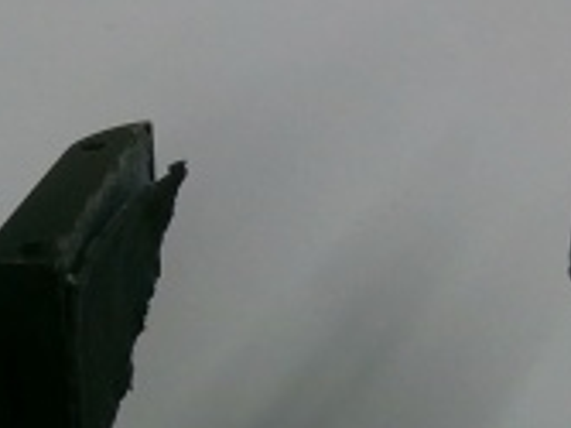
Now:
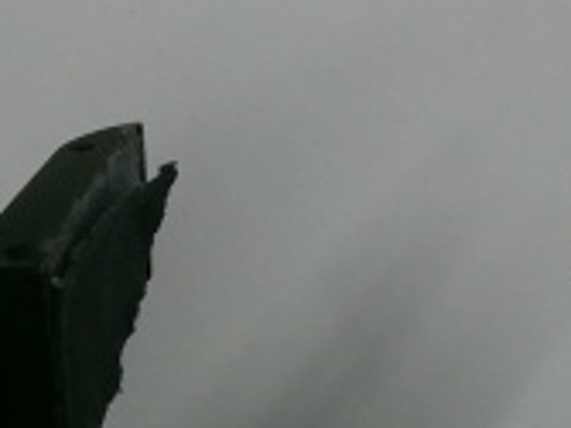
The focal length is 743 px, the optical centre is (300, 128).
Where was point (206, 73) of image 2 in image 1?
[186, 81]
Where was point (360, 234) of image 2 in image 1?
[341, 242]
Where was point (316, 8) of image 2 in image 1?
[296, 14]
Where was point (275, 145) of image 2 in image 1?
[255, 153]
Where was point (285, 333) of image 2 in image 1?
[266, 344]
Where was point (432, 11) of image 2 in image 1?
[413, 15]
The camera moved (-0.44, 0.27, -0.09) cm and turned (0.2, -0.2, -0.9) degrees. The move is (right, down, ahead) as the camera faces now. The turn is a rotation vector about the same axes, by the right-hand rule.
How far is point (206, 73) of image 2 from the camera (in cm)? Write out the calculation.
In image 1: (186, 81)
Lens distortion: small
Without the rotation = (186, 81) rotated by (-0.2, 0.2, 0.9) degrees = (189, 82)
Shift in x = 189 − 206 = -17 px
Pixels from centre = 189 − 300 = -111 px
Depth = (focal length × move right − pixels from centre × move ahead) / shift = (743 × (-0.44) − (-111) × (-0.09)) / (-17) = (-326.92 − 9.99) / (-17) = -336.91 / (-17) = 19.8 cm
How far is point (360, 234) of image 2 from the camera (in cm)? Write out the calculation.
In image 1: (341, 242)
Lens distortion: small
Without the rotation = (341, 242) rotated by (-0.2, 0.2, 0.9) degrees = (342, 245)
Shift in x = 342 − 360 = -18 px
Pixels from centre = 342 − 300 = 42 px
Depth = (focal length × move right − pixels from centre × move ahead) / shift = (743 × (-0.44) − 42 × (-0.09)) / (-18) = (-326.92 − (-3.78)) / (-18) = -323.14 / (-18) = 18.0 cm
